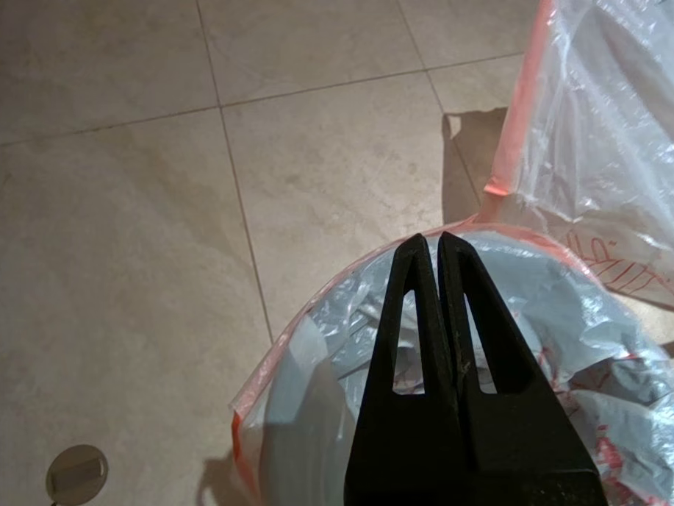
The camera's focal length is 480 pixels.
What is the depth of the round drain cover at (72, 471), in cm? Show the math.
Physical size ≈ 6.0 cm
Edge pixels: (57, 456), (95, 495)
Size in the image = √((95 - 57)² + (495 - 456)²) = 54 px
Depth = focal length × physical size / size in the image = 480 × 6.0 / 54 = 53.3 cm
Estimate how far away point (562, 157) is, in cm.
44.5
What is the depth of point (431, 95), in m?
0.735
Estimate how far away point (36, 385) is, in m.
0.531
